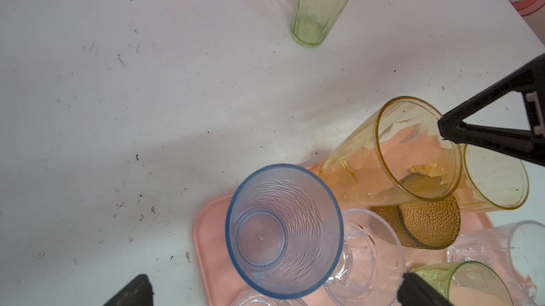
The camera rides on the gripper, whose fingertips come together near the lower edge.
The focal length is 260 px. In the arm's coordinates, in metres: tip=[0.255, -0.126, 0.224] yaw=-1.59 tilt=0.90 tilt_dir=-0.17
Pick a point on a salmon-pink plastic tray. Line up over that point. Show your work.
Salmon-pink plastic tray: at (224, 283)
Going straight down, the gripper lands at: (252, 283)
Offset right in the picture ≈ -0.014 m
Offset up in the picture ≈ -0.005 m
Picture right, in the arm's axes = (cos(yaw), sin(yaw)) = (cos(-1.59), sin(-1.59)) = (-0.019, -1.000)
Picture up, in the arm's axes = (-sin(yaw), cos(yaw)) = (1.000, -0.019)
Move = offset right × picture right + offset up × picture up = -0.014 × (-0.019, -1.000) + (-0.005) × (1.000, -0.019) = (-0.005, 0.014) m
Goal = tip + move = (0.255, -0.126) + (-0.005, 0.014) = (0.250, -0.112) m
Distance to move = √((-0.005)² + 0.014²) = 0.015 m
Lined up to begin with (within 0.02 m)? 0.015 < 0.02, so yes
